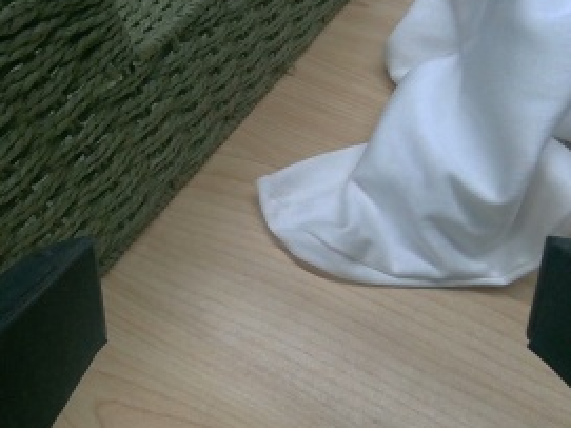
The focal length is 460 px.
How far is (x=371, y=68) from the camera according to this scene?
267 mm

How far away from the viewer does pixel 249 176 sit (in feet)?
0.736

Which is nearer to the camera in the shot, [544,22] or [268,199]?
[544,22]

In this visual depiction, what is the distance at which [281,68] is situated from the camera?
0.842 ft

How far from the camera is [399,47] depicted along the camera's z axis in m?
0.246

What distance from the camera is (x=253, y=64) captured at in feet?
0.762

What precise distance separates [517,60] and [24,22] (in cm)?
16.0

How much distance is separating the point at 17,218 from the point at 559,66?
0.613ft

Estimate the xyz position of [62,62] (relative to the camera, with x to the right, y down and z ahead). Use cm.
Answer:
(-6.9, -4.7, 14.0)

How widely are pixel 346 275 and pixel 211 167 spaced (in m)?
0.087

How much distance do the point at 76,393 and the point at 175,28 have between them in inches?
5.64

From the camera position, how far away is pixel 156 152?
19.6cm

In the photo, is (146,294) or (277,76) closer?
(146,294)

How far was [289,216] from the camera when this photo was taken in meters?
0.203

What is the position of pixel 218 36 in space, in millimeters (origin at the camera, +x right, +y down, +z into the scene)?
(-29, -77, 200)

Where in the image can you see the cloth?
(483,148)

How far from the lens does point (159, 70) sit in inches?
7.04

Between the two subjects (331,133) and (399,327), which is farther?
(331,133)
